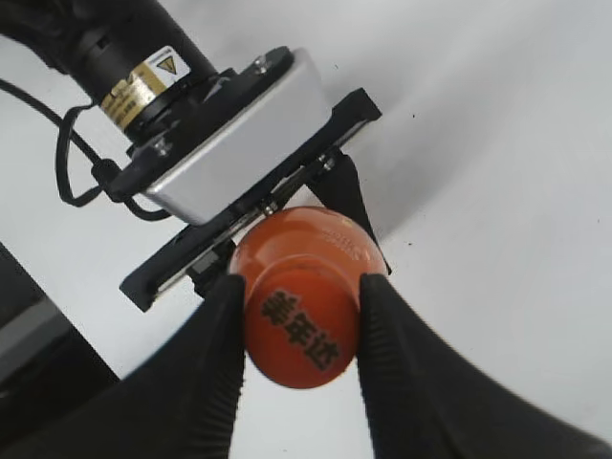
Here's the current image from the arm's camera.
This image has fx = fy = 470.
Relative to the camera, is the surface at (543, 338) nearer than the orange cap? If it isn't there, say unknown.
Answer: no
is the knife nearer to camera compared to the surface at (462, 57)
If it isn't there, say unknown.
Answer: unknown
